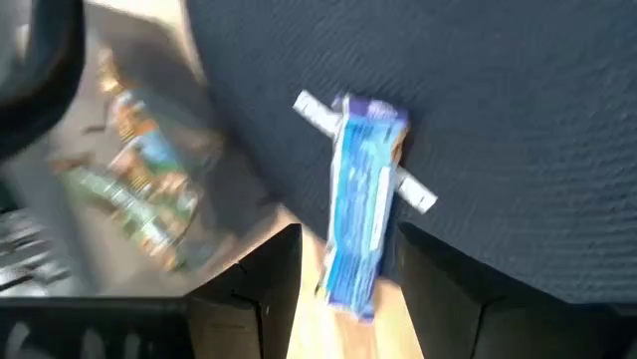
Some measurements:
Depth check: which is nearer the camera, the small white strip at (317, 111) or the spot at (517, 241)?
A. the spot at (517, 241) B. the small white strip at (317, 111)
A.
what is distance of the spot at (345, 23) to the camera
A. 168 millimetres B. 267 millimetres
A.
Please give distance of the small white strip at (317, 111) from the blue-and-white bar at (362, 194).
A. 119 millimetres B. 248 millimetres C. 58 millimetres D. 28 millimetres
C.
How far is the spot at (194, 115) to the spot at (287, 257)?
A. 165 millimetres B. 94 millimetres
A.
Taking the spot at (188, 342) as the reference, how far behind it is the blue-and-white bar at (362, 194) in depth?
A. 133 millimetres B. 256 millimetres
A.
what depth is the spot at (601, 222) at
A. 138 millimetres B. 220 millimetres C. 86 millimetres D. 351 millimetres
A.
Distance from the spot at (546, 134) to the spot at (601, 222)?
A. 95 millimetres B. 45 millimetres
B.
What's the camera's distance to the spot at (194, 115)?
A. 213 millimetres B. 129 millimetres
A.
